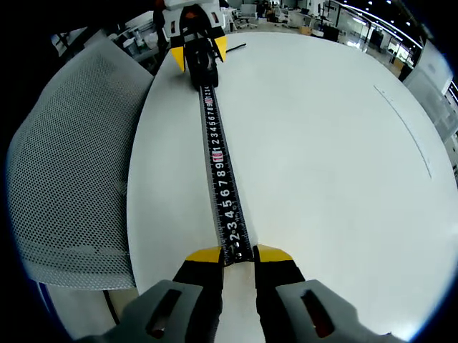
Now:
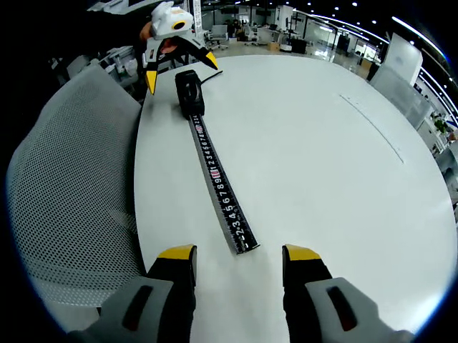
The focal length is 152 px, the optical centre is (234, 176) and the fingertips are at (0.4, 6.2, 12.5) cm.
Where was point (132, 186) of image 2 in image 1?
[128, 161]
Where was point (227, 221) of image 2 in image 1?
[221, 221]
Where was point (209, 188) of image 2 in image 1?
[209, 172]
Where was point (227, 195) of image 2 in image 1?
[227, 186]
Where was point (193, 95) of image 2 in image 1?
[204, 63]
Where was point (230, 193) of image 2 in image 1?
[231, 183]
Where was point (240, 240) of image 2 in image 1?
[233, 248]
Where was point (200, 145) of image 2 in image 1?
[206, 120]
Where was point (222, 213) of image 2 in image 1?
[217, 209]
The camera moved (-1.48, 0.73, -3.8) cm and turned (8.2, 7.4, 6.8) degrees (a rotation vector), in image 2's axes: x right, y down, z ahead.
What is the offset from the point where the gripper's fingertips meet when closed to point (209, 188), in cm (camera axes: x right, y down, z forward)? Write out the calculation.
In image 1: (209, 172)
Lens distortion: small
Corrected for the turn = (209, 172) rotated by (-8.2, -7.4, -6.8) degrees = (189, 198)
Shift in x = 189 - 209 = -20 px
Pixels from centre = 189 - 234 = -45 px
Depth = (focal length · move right - pixels from centre · move ahead) / shift = (152 · (-1.48) - (-45) · (-3.8)) / (-20) = (-224.96 - 171) / (-20) = -395.96 / (-20) = 19.8 cm
Right of the camera = (x - centre x) · depth / focal length = (209 - 234) · 19.8 / 152 = -3.3 cm
Down from the camera = (y - centre y) · depth / focal length = (188 - 176) · 19.8 / 152 = 1.6 cm
Offset = (right, down, depth) - fingertips = (-3.3, 1.6, 19.8) - (0.4, 6.2, 12.5) = (-3.7, -4.6, 7.3) cm
Between the fingers? no
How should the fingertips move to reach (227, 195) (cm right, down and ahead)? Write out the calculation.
In image 1: (227, 186)
Lens distortion: small
Corrected for the turn = (227, 186) rotated by (-8.2, -7.4, -6.8) degrees = (209, 210)
Shift in x = 209 - 227 = -18 px
Pixels from centre = 209 - 234 = -25 px
Depth = (focal length · move right - pixels from centre · move ahead) / shift = (152 · (-1.48) - (-25) · (-3.8)) / (-18) = (-224.96 - 95) / (-18) = -319.96 / (-18) = 17.8 cm
Right of the camera = (x - centre x) · depth / focal length = (227 - 234) · 17.8 / 152 = -0.8 cm
Down from the camera = (y - centre y) · depth / focal length = (195 - 176) · 17.8 / 152 = 2.2 cm
Offset = (right, down, depth) - fingertips = (-0.8, 2.2, 17.8) - (0.4, 6.2, 12.5) = (-1.2, -4.0, 5.3) cm
Between the fingers? no
